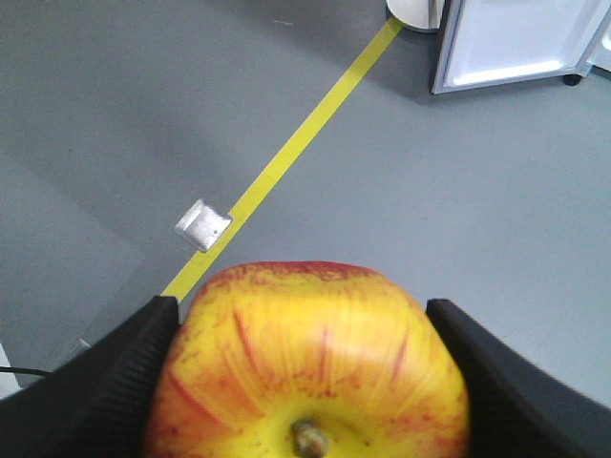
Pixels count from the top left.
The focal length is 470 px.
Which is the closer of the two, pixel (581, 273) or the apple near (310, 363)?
I'd say the apple near (310, 363).
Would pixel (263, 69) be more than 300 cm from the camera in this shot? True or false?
false
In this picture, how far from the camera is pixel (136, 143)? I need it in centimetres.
It's roughly 134.4 cm from the lens.
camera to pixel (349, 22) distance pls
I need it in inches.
Around 57.5 in.
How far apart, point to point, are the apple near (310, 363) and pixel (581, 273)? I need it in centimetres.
Around 114.5 cm.
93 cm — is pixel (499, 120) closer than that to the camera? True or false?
false
